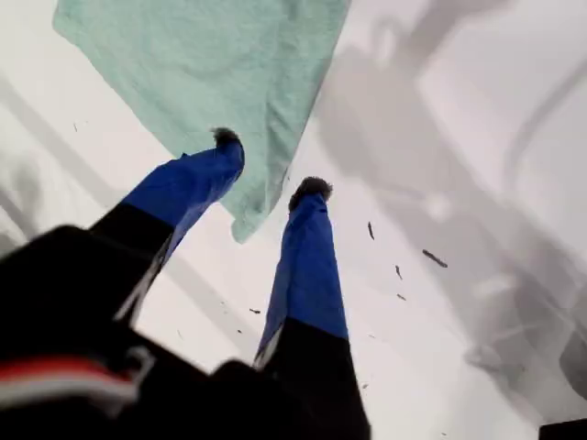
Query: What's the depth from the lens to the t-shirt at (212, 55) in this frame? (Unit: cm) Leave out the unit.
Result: 28.8
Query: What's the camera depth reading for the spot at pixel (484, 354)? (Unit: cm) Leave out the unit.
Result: 25.4
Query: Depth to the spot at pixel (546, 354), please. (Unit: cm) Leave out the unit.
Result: 23.6
